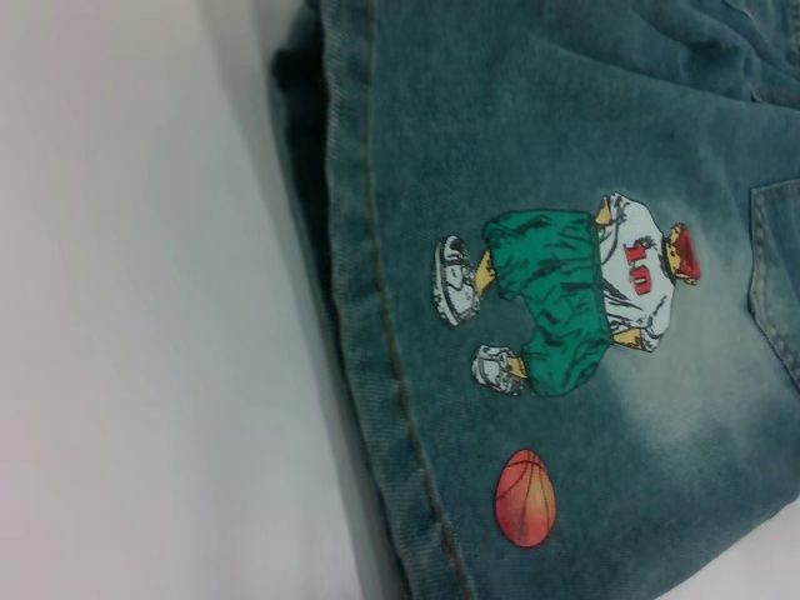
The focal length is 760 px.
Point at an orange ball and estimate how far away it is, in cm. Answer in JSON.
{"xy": [525, 499], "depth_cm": 21.6}
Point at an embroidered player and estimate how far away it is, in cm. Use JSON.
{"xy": [563, 301], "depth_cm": 24.6}
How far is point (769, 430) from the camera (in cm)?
33.0
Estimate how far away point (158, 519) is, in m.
0.145
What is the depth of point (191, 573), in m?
0.148
